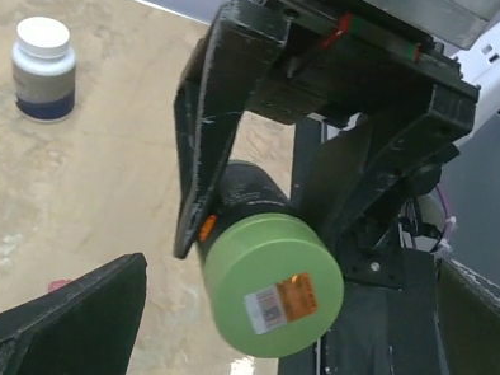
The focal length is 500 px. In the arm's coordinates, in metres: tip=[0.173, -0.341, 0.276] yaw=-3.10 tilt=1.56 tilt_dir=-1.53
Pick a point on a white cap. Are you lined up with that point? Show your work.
White cap: pixel (43, 34)
Where the gripper would land, going straight down: (255, 323)
Gap right in the picture ≈ -0.172 m
Gap up in the picture ≈ 0.284 m
Picture right, in the arm's axes = (cos(yaw), sin(yaw)) = (cos(-3.10), sin(-3.10)) = (-0.999, -0.042)
Picture up, in the arm's axes = (-sin(yaw), cos(yaw)) = (0.042, -0.999)
Move = gap right * picture right + gap up * picture up = -0.172 * (-0.999, -0.042) + 0.284 * (0.042, -0.999) = (0.184, -0.276) m
Target = tip + move = (0.173, -0.341) + (0.184, -0.276) = (0.357, -0.617) m
Length of the move = sqrt(0.184^2 + (-0.276)^2) = 0.332 m
Lined up (within 0.02 m)? 0.332 >= 0.02, so no
